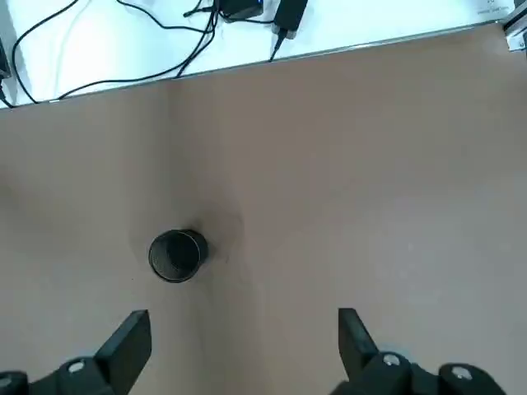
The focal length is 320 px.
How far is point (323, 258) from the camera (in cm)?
63.5
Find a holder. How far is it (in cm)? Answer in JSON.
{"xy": [177, 256], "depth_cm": 61.0}
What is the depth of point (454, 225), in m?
0.639
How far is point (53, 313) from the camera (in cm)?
62.8
